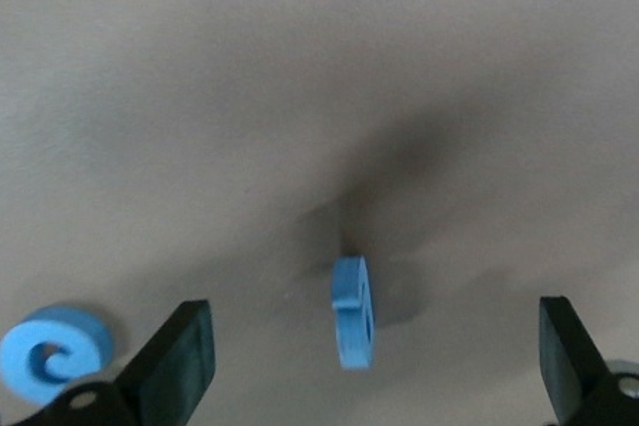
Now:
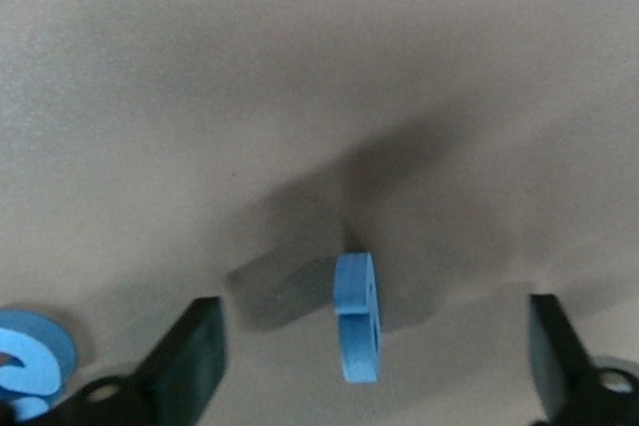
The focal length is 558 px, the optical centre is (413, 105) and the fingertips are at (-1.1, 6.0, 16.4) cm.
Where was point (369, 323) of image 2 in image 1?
[362, 315]
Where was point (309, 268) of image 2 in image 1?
[313, 270]
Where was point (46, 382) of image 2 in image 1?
[88, 369]
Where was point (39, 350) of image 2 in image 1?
[83, 342]
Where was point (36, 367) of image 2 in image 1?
[80, 357]
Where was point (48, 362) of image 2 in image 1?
[90, 352]
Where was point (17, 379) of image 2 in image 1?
[63, 367]
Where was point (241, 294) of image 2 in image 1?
[254, 294]
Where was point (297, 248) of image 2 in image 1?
[304, 252]
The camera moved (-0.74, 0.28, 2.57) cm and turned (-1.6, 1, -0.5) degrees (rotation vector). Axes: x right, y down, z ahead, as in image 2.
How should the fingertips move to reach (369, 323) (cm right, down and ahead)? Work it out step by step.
In image 1: (362, 315)
Lens distortion: small
With the camera's turn undone = (362, 315) rotated by (1.6, -1, 0.5) degrees = (351, 297)
Parallax in y = 297 - 323 = -26 px
Pixels from centre = 297 - 105 = 192 px
Depth = (focal length × move down - pixels from centre × move ahead) / parallax = (558 × 0.28 - 192 × 2.57) / (-26) = (156.24 - 493.44) / (-26) = -337.2 / (-26) = 13.0 cm
Right of the camera = (x - centre x) × depth / focal length = (369 - 413) × 13.0 / 558 = -1.0 cm
Down from the camera = (y - centre y) × depth / focal length = (323 - 105) × 13.0 / 558 = 5.1 cm
Offset = (right, down, depth) - fingertips = (-1.0, 5.1, 13.0) - (-1.1, 6.0, 16.4) = (0.1, -0.9, -3.4) cm
Is that point where the fingertips would close? maybe
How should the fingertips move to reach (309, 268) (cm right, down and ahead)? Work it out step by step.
In image 1: (313, 270)
Lens distortion: small, but the point shifts too little to triangulate reliably
Depth by eye ≈ 14.9 cm
Right of the camera = (x - centre x) × depth / focal length = (309 - 413) × 14.9 / 558 = -2.8 cm
Down from the camera = (y - centre y) × depth / focal length = (268 - 105) × 14.9 / 558 = 4.4 cm
Offset = (right, down, depth) - fingertips = (-2.8, 4.4, 14.9) - (-1.1, 6.0, 16.4) = (-1.7, -1.6, -1.5) cm
Is that point where the fingertips would close? maybe
